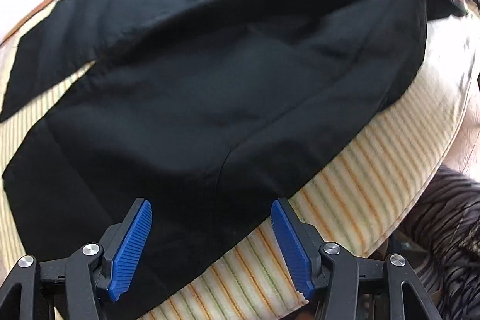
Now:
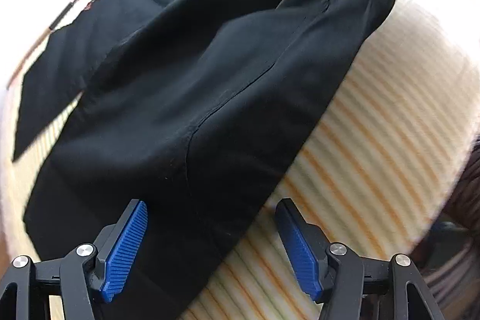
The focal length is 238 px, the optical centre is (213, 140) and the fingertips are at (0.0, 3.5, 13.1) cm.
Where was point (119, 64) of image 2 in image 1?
[139, 44]
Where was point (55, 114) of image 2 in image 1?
[56, 81]
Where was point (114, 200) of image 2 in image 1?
[119, 183]
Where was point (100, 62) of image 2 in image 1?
[117, 39]
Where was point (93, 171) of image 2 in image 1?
[100, 149]
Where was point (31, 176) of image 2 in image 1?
[20, 139]
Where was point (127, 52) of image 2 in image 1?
[149, 34]
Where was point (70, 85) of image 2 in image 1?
[77, 55]
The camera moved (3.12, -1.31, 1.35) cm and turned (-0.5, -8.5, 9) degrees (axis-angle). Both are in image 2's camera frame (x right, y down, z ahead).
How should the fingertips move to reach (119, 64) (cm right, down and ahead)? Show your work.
Same point in image 1: (139, 44)
Lens distortion: large, but it mostly cancels out here
Corrected for the turn = (139, 44) rotated by (0.5, 8.5, -9) degrees = (162, 55)
Parallax in x = 162 - 119 = 43 px
Pixels from centre = 162 - 213 = -51 px
Depth = (focal length * move right - pixels from centre * move ahead) / parallax = (238 * 3.12 - (-51) * 1.35) / 43 = (742.56 - (-68.85)) / 43 = 811.41 / 43 = 18.9 cm
Right of the camera ≈ -8.2 cm
Down from the camera ≈ -6.6 cm
Offset = (right, down, depth) - fingertips = (-8.2, -6.6, 18.9) - (0.0, 3.5, 13.1) = (-8.2, -10.1, 5.8) cm
Between the fingers? no
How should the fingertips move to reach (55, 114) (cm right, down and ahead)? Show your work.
Same point in image 1: (56, 81)
Lens distortion: large, but it mostly cancels out here
Corrected for the turn = (56, 81) rotated by (0.5, 8.5, -9) degrees = (96, 104)
Parallax in x = 96 - 55 = 41 px
Pixels from centre = 96 - 213 = -117 px
Depth = (focal length * move right - pixels from centre * move ahead) / parallax = (238 * 3.12 - (-117) * 1.35) / 41 = (742.56 - (-157.95)) / 41 = 900.51 / 41 = 22.0 cm
Right of the camera ≈ -17.5 cm
Down from the camera ≈ -2.9 cm
Offset = (right, down, depth) - fingertips = (-17.5, -2.9, 22.0) - (0.0, 3.5, 13.1) = (-17.5, -6.4, 8.9) cm
Between the fingers? no
